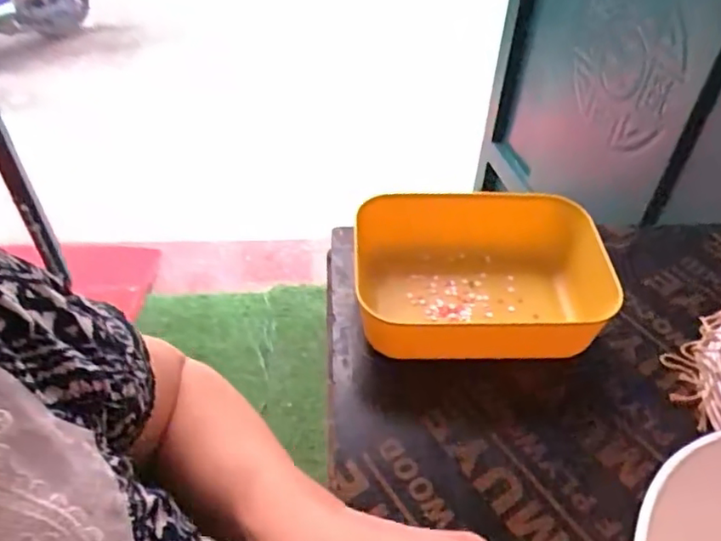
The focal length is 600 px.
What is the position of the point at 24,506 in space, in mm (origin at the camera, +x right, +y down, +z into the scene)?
(-117, 82, 210)

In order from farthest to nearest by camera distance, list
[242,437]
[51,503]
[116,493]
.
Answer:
[242,437] → [116,493] → [51,503]

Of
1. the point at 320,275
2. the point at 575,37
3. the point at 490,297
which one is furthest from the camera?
the point at 320,275

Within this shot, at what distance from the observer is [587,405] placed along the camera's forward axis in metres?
0.428

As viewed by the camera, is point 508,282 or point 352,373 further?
point 508,282

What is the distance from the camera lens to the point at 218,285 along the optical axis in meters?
1.785

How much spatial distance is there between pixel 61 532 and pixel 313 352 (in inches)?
48.21

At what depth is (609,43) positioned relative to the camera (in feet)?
3.715

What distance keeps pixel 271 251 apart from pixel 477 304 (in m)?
1.285

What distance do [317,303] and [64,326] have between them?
1299mm

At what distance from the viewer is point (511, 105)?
1344 millimetres

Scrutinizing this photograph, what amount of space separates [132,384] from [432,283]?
26.9 centimetres

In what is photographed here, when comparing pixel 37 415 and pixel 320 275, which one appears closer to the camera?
pixel 37 415

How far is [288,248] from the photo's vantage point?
1715 mm

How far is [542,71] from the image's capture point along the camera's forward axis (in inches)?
48.06

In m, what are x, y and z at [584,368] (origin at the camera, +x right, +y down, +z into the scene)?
(0.171, 0.075, 0.452)

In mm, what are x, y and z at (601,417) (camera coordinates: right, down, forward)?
(172, 104, 421)

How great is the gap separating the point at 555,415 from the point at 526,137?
981 millimetres

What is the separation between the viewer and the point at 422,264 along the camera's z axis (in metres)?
0.544

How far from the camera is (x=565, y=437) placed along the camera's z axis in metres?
0.411

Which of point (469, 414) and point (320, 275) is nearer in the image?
point (469, 414)

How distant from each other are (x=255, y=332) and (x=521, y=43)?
0.930 m

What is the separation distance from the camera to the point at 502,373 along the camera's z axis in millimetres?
445
